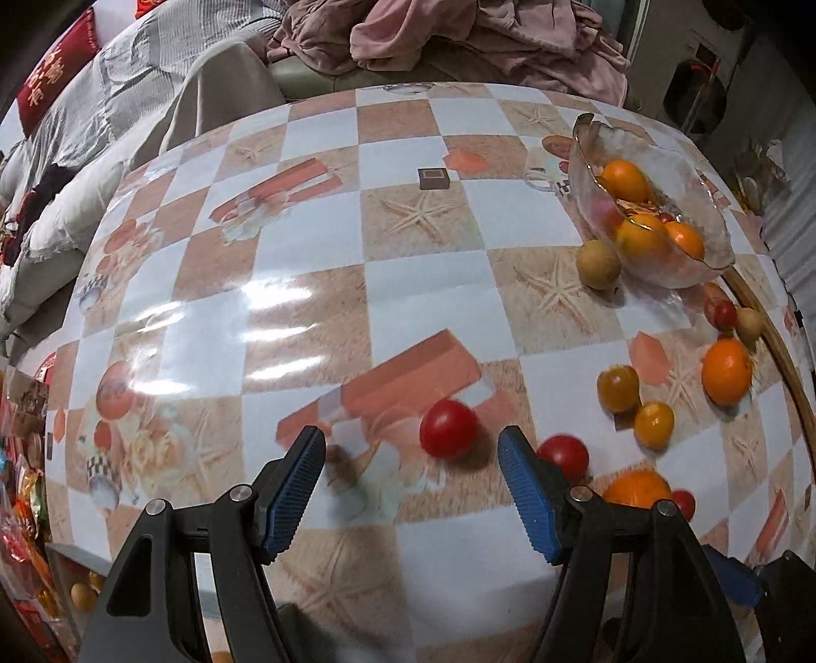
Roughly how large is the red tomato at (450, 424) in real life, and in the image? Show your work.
Real size ≈ 2.3 cm
Edge pixels: (432, 455), (463, 404)
Size in the image = √((463 − 432)² + (455 − 404)²) = 60 px
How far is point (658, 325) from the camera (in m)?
0.142
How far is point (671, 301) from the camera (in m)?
0.148
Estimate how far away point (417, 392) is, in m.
0.134
